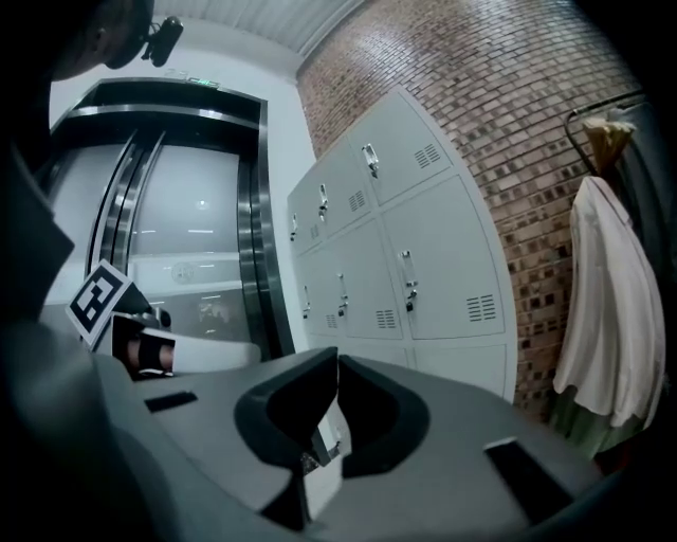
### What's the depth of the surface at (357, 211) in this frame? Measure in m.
0.590 metres

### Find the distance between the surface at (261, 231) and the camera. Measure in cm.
88.5 centimetres

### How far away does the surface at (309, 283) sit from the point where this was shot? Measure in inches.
33.3 inches

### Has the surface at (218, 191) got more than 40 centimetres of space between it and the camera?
yep

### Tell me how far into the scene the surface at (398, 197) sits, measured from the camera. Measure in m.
0.463 metres

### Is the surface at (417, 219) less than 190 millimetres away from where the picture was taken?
nope

